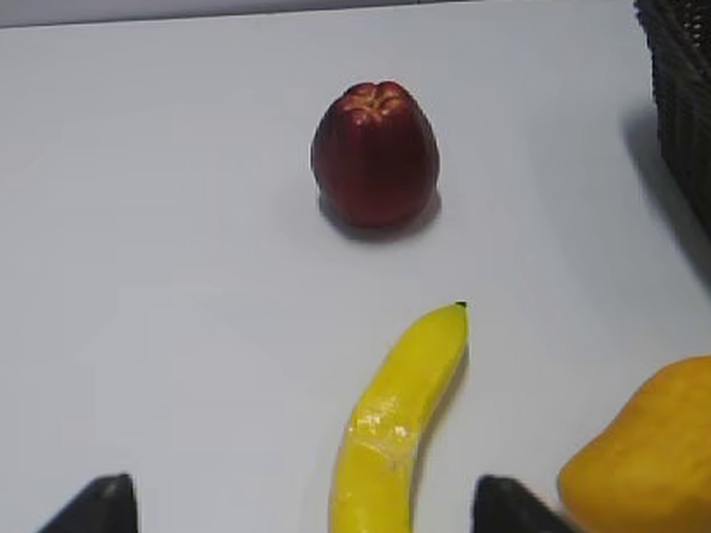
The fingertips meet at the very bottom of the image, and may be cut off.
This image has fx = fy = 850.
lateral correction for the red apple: right
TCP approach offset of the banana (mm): 198
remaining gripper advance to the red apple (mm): 352
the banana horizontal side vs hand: right
